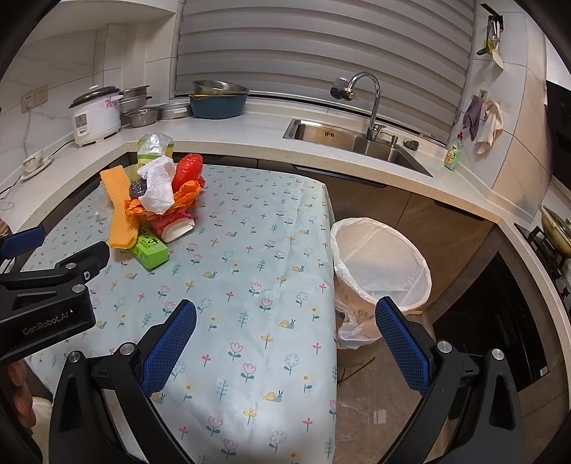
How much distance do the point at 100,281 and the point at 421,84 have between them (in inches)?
59.11

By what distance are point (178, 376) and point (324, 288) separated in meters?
0.236

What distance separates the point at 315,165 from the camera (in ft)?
1.995

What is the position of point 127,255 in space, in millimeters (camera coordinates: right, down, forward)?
(-281, 27, 317)

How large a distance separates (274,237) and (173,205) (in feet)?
0.606

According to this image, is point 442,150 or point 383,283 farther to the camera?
point 442,150

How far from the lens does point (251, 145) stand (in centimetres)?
58.8

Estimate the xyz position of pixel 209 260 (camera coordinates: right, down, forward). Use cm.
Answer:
(-12.3, 3.3, 33.6)

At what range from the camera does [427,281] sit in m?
0.397

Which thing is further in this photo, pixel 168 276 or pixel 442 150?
pixel 442 150

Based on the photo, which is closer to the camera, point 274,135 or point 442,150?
point 274,135

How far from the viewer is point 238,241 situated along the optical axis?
0.377 meters

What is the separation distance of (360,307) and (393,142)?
3.058 feet

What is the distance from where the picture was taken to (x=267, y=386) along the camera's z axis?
207 mm

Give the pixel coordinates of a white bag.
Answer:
(378, 263)

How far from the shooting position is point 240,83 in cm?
95.6

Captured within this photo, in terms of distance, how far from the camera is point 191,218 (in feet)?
1.255

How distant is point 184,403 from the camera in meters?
0.173
